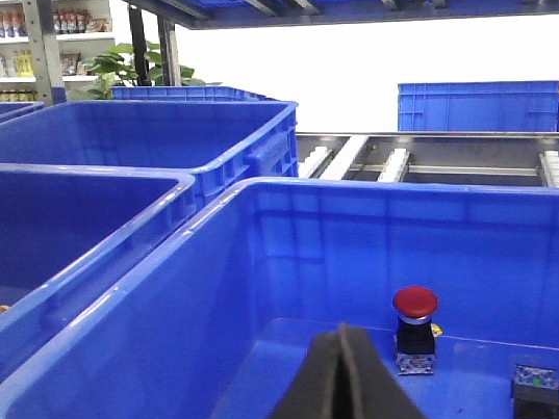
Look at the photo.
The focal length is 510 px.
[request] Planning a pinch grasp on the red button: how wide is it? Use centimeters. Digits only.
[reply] 3.6
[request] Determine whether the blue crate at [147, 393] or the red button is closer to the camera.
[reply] blue crate
